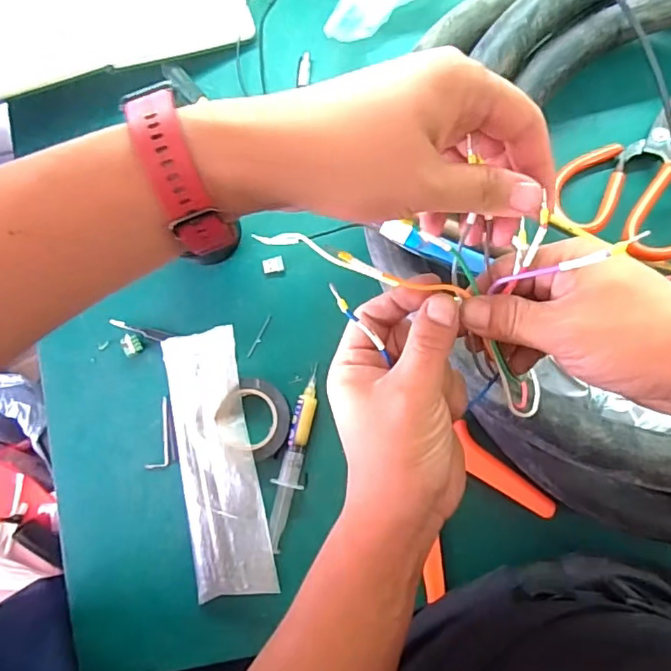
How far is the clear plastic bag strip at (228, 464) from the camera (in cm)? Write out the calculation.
Opposite edges: (201, 333), (238, 596)
Actual span ≈ 22.7 cm
Apparent span = sqrt((238 - 201)^2 + (596 - 333)^2) = 266 px
Focal length ≈ 550 px
Distance = focal length * actual span / apparent span = 550 * 22.7 / 266 = 46.9 cm
